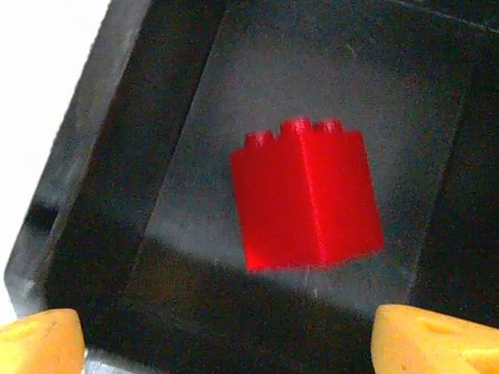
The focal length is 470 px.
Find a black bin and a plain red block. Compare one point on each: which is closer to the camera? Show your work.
Black bin: at (413, 4), depth ≈ 17.8 cm
Plain red block: at (305, 197), depth ≈ 13.7 cm
Comparison: 13.7 < 17.8
Answer: plain red block
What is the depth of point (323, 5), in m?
0.181
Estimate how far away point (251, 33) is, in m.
0.182
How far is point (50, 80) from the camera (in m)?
0.187
